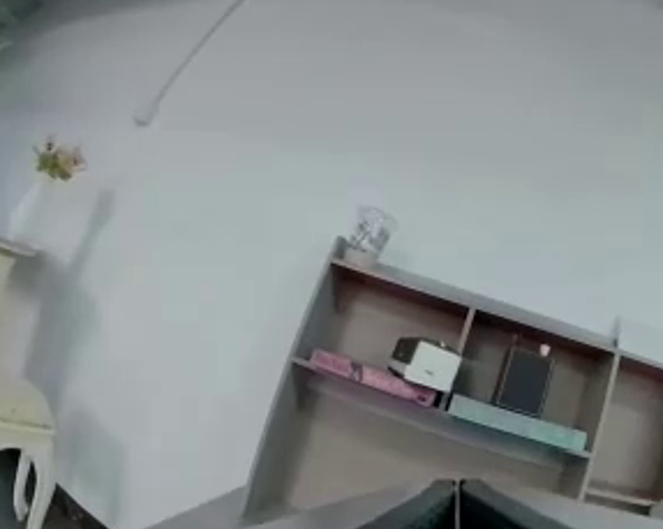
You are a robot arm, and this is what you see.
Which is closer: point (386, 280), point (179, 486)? Point (386, 280).
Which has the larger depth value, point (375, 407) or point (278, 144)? Point (278, 144).
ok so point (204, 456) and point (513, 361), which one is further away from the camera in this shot Point (204, 456).
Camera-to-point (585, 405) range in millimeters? 552 millimetres.
